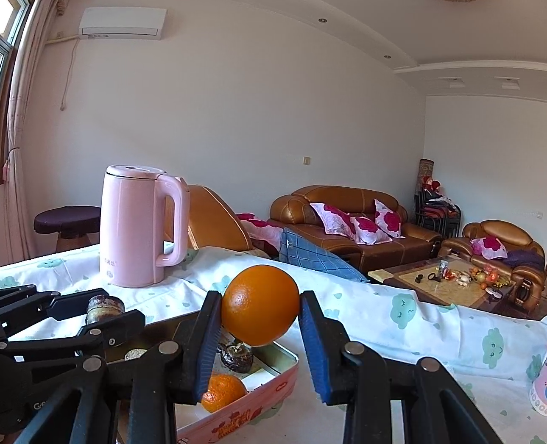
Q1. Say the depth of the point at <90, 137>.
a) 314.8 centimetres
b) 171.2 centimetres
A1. b

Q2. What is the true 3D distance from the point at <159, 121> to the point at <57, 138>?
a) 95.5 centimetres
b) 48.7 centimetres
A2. a

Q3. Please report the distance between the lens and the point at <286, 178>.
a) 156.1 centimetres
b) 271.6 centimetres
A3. b

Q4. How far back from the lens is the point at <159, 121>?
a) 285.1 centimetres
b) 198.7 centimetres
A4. b

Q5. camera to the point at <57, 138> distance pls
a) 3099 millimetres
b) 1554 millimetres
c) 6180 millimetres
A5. b

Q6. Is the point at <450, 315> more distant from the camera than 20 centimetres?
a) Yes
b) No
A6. a

